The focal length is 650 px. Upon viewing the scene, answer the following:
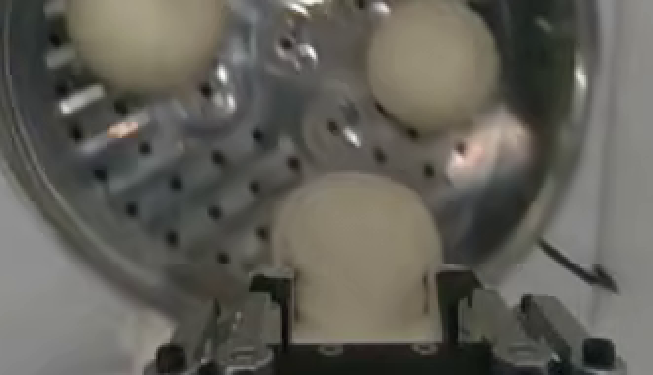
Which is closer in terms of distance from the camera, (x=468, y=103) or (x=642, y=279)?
(x=468, y=103)

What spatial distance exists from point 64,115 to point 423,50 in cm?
18.2

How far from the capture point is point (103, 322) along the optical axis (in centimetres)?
45.9

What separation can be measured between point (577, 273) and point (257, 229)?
33.8cm

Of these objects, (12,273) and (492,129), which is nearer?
(492,129)

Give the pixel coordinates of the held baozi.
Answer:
[354,249]

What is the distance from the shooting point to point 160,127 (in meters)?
0.334

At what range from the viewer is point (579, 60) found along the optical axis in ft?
1.064

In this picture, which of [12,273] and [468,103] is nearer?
[468,103]

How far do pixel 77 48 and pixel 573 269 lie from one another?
0.442 meters

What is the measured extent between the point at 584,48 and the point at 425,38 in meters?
0.081

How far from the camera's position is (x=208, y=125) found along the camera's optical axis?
0.341 metres

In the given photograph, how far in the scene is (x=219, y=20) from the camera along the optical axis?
12.19 inches

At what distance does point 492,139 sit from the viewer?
0.354 metres

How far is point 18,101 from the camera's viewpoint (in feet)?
0.996

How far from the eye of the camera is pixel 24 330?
445 mm

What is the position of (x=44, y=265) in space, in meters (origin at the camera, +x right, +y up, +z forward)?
(-0.192, -0.052, 0.449)

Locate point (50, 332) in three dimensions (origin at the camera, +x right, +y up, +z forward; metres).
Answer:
(-0.187, -0.097, 0.449)
